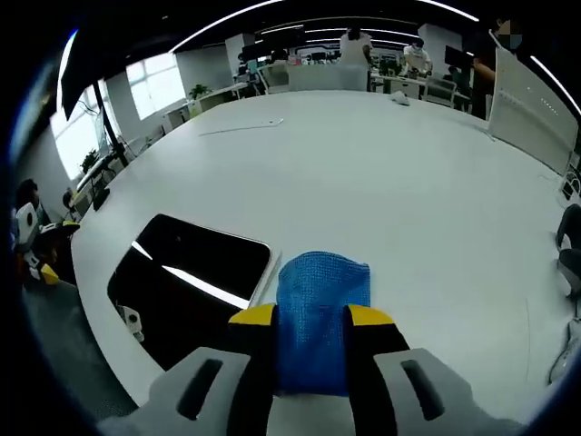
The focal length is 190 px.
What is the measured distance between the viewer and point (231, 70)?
12.806ft

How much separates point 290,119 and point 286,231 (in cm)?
40.0

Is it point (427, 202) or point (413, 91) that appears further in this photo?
point (413, 91)

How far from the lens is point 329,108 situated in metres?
0.53

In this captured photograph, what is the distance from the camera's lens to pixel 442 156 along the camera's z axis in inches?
10.71

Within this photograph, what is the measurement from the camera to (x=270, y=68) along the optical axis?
63.27 inches

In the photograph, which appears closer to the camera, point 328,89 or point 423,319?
point 423,319

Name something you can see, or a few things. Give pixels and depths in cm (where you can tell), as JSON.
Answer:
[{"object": "folded blue cleaning cloth", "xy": [320, 304], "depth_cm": 10.0}, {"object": "mirror", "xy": [186, 282]}]

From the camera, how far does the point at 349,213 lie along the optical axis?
0.639ft

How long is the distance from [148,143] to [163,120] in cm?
68.4

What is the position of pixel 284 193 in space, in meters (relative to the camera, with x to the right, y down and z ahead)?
(-0.021, -0.032, 0.229)

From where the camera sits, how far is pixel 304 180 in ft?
0.81

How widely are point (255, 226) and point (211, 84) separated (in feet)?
18.57

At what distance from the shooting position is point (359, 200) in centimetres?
20.7

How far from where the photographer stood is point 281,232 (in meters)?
0.19

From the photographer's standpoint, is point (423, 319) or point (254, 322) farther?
point (423, 319)

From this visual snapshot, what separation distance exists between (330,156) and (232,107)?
816mm

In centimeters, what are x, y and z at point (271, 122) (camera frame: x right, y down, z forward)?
(-8.1, -26.8, 46.7)
